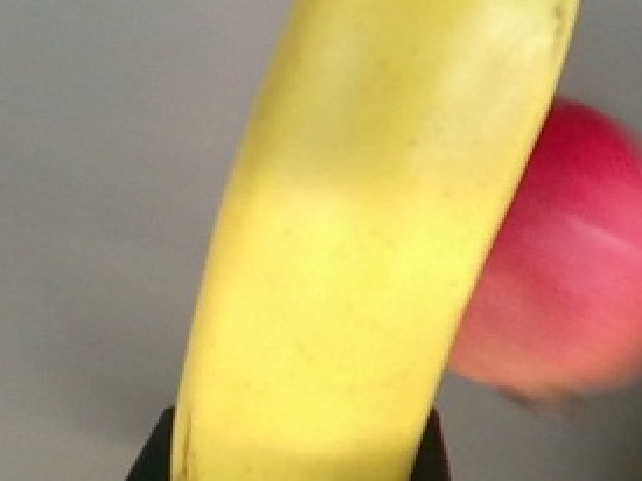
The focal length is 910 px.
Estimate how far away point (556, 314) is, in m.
0.212
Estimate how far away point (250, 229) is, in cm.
11.2
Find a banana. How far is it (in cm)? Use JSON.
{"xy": [405, 96], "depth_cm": 10.3}
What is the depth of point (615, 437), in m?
0.298
